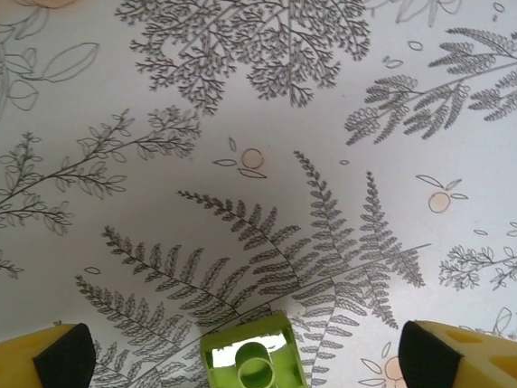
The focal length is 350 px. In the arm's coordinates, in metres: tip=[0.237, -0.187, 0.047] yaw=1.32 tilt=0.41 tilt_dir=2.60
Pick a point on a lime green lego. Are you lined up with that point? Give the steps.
Lime green lego: pixel (258, 377)
Spot straight below the gripper: (233, 298)
Offset right in the image ≈ 0.008 m
Offset up in the image ≈ -0.026 m
Image right, in the arm's axes = (cos(yaw), sin(yaw)) = (cos(1.32), sin(1.32)) = (0.248, 0.969)
Image up, in the arm's axes = (-sin(yaw), cos(yaw)) = (-0.969, 0.248)
Move = offset right × image right + offset up × image up = 0.008 × (0.248, 0.969) + (-0.026) × (-0.969, 0.248) = (0.027, 0.001) m
New position = tip + move = (0.237, -0.187) + (0.027, 0.001) = (0.264, -0.186) m
Length of the move = √(0.027² + 0.001²) = 0.027 m
Lined up (within 0.02 m)? 0.027 ≥ 0.02, so no
